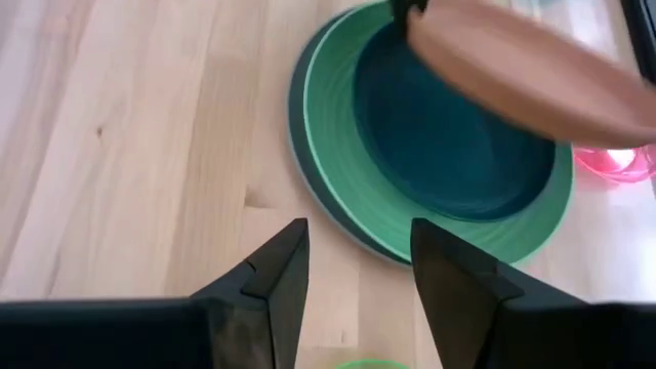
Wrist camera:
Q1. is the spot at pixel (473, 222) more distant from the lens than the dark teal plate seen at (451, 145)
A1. nope

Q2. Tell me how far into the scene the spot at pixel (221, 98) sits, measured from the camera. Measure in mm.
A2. 276 millimetres

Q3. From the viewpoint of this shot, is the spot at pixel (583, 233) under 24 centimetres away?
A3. nope

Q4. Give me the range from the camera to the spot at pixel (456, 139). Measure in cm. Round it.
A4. 30 centimetres

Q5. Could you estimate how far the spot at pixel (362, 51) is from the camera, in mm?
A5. 274 millimetres

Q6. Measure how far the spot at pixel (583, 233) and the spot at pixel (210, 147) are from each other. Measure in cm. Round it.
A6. 37 centimetres

